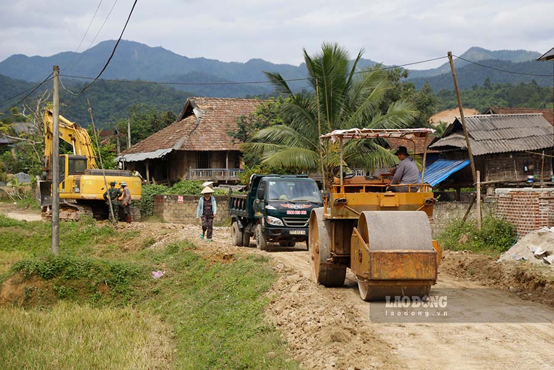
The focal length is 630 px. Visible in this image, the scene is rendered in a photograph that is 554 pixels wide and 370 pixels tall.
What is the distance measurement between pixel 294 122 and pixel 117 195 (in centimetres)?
829

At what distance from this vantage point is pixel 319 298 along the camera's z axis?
10234 millimetres

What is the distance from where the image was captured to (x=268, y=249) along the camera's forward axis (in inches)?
749

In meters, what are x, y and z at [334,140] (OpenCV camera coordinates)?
(1.02, -0.79, 11.22)

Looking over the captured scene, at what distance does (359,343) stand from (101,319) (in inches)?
323

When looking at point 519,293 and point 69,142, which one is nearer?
point 519,293

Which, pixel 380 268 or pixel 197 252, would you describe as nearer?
pixel 380 268

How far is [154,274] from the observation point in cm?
1736

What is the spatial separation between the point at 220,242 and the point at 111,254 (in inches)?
158

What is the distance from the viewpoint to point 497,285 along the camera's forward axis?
40.9ft

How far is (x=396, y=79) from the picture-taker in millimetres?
45469

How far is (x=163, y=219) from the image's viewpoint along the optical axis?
3200 cm

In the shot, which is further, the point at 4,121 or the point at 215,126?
the point at 4,121

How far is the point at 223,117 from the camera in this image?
41688 mm

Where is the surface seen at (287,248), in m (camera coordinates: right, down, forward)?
(0.33, 1.97, 19.58)

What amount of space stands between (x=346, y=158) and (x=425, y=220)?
16333mm

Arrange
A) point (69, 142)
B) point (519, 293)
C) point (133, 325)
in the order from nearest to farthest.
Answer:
point (519, 293)
point (133, 325)
point (69, 142)

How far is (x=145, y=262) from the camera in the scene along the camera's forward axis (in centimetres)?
1883

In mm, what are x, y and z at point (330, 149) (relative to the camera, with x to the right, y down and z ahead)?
(2095, -1377, 24688)

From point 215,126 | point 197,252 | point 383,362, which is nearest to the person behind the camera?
point 383,362

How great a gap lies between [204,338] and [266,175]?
9.17 meters

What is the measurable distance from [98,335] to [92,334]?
182 millimetres

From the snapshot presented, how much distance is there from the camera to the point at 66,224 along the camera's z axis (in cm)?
2581
